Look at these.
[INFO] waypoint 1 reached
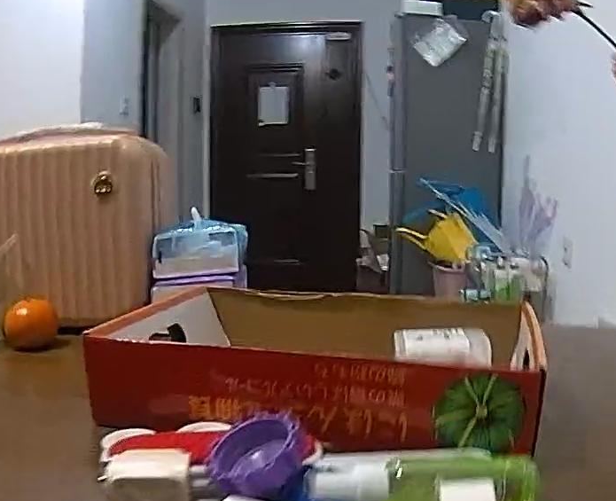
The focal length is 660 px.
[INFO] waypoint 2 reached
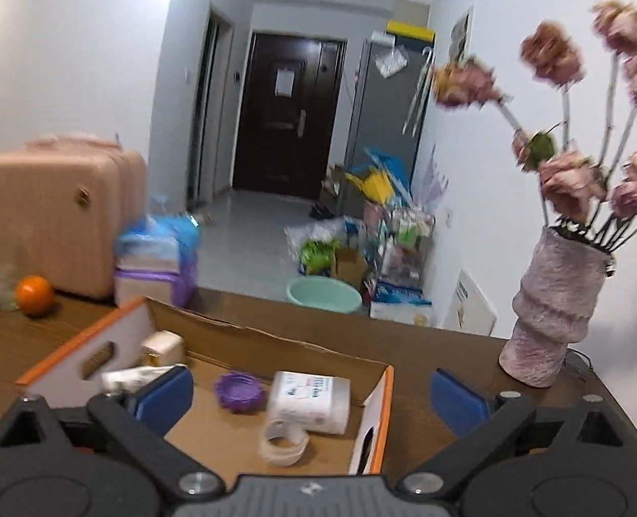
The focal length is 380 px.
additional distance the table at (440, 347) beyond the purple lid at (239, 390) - 198 mm
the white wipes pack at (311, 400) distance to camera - 376 mm
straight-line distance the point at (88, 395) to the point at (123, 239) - 258 mm
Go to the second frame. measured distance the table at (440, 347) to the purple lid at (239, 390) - 352 mm
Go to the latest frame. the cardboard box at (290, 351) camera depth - 431 mm
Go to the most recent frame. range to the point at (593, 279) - 434 mm
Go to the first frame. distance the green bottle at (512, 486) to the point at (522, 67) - 2727 mm
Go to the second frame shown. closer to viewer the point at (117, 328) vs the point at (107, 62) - the point at (117, 328)
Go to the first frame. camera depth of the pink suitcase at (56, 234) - 753 mm
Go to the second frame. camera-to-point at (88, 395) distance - 343 mm
